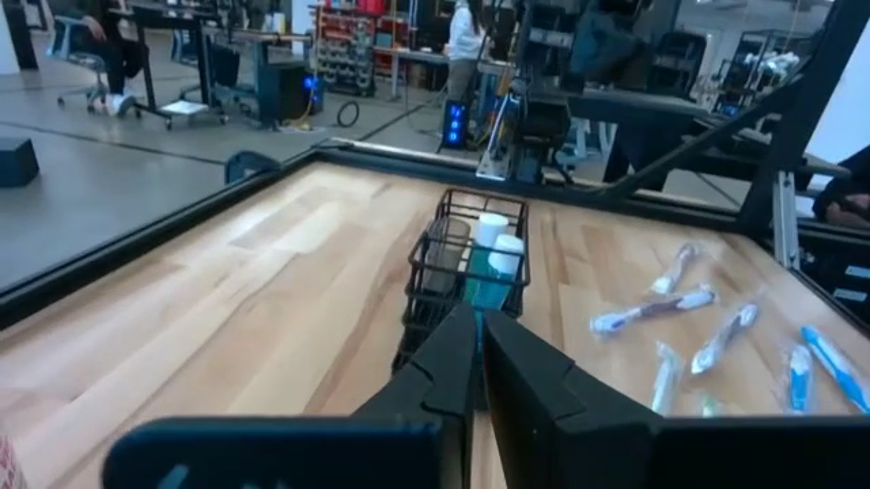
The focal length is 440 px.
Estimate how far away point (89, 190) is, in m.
2.208
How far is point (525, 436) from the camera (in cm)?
7.2
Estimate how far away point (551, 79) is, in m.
0.650
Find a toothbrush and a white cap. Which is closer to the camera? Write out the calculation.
Toothbrush: pixel (835, 364), depth ≈ 39.4 cm
White cap: pixel (491, 222), depth ≈ 33.6 cm
Depths: 33.6 < 39.4
Closer to the camera: white cap
